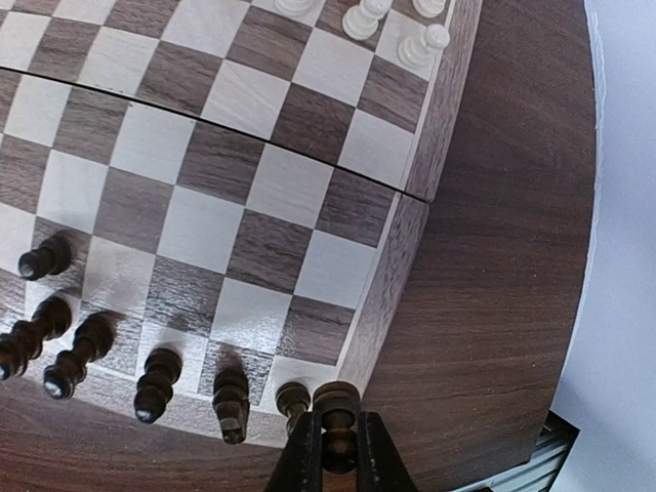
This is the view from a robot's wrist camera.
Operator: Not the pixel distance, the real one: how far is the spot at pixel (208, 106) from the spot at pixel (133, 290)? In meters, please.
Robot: 0.083
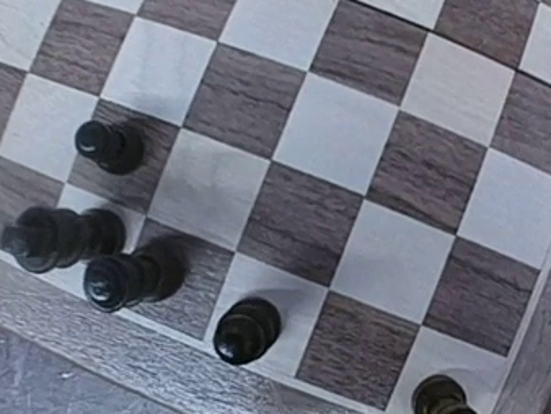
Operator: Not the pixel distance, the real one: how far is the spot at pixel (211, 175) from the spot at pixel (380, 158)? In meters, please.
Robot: 0.052
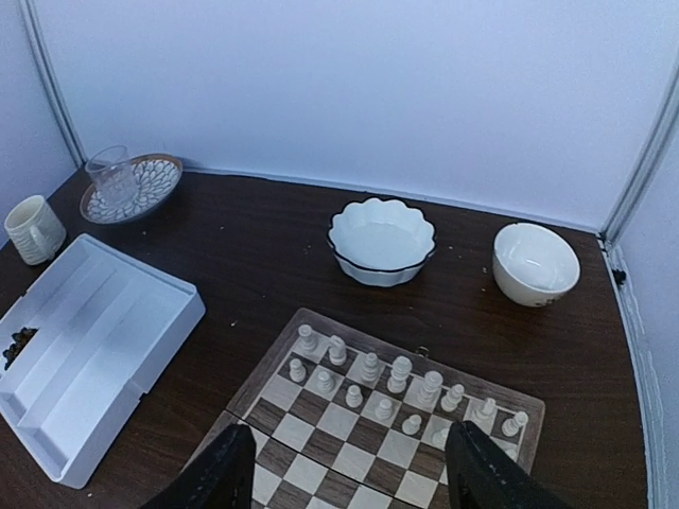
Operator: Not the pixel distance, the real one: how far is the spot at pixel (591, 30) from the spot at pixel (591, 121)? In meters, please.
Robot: 0.141
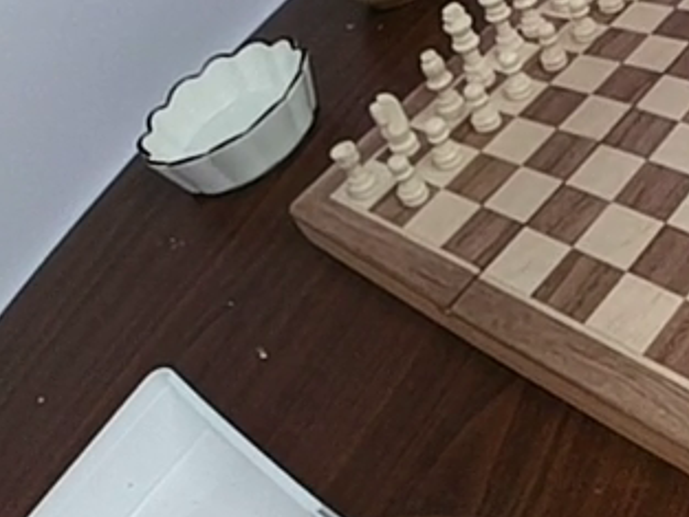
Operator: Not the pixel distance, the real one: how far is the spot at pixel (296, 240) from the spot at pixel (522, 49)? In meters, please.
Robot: 0.182
